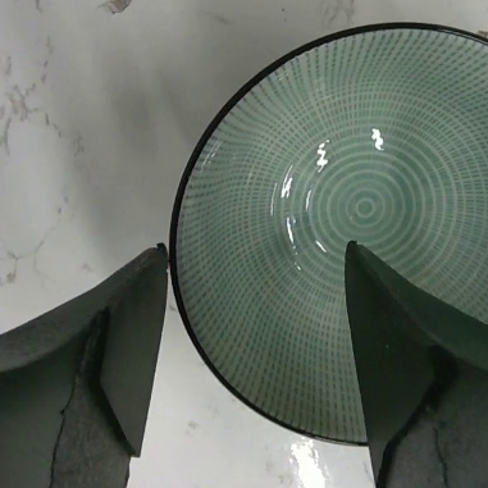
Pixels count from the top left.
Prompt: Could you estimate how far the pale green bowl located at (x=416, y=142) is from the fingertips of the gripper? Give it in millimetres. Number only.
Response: 64

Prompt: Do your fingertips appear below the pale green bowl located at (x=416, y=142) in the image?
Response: yes

